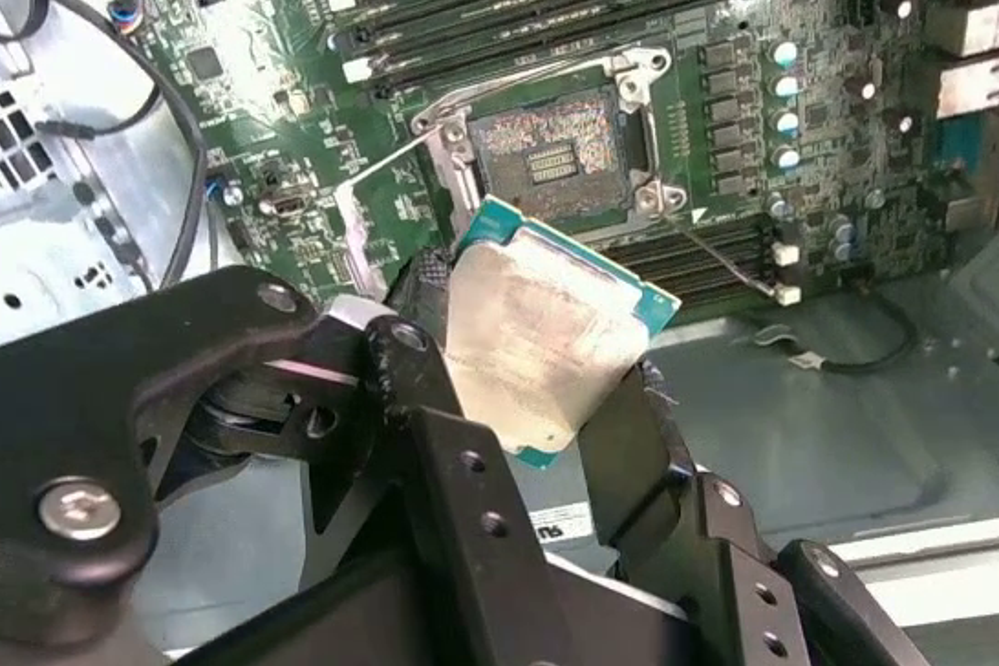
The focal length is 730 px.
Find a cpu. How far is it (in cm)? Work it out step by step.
Pixel: (540, 344)
Edge pixels: (446, 291), (613, 386)
Apparent size = sqrt((613 - 446)^2 + (386 - 291)^2) = 192 px
Physical size: about 4.0 cm
Depth = focal length * physical size / apparent size = 730 * 4.0 / 192 = 15.2 cm
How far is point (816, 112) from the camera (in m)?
0.283
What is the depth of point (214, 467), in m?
0.097
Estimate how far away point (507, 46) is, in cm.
27.0
